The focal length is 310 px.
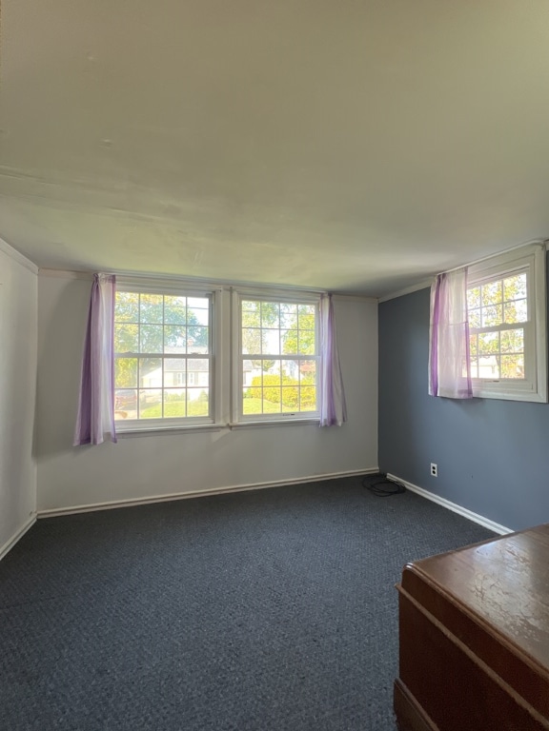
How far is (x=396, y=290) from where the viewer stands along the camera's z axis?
12.1 ft

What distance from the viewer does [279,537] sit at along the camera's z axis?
8.23 feet

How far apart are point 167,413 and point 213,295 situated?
1352 millimetres

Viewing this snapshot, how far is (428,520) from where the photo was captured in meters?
2.74

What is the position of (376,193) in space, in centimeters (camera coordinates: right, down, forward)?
(53, -90, 164)

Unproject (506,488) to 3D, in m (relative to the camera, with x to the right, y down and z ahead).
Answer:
(1.87, 1.00, 2.52)

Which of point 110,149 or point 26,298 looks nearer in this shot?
point 110,149

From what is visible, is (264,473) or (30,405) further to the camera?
(264,473)

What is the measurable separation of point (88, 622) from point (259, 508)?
1.59 metres

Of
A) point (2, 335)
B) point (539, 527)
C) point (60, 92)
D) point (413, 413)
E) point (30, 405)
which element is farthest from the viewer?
point (413, 413)

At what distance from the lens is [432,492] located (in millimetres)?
3180

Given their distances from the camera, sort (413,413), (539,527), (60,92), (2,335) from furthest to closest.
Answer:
(413,413), (2,335), (539,527), (60,92)

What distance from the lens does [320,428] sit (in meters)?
3.77

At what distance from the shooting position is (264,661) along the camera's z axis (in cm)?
143

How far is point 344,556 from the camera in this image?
224cm

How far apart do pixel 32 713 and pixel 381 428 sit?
3.60 metres

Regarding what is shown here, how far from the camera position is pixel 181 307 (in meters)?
3.33

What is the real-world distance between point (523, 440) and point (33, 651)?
10.9 feet

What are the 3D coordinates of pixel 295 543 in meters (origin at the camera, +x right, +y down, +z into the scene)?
(0.17, 1.38, 2.41)

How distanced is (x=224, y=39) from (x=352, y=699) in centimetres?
233

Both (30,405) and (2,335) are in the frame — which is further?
(30,405)

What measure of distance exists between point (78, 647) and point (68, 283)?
109 inches

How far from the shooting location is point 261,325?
3604 millimetres
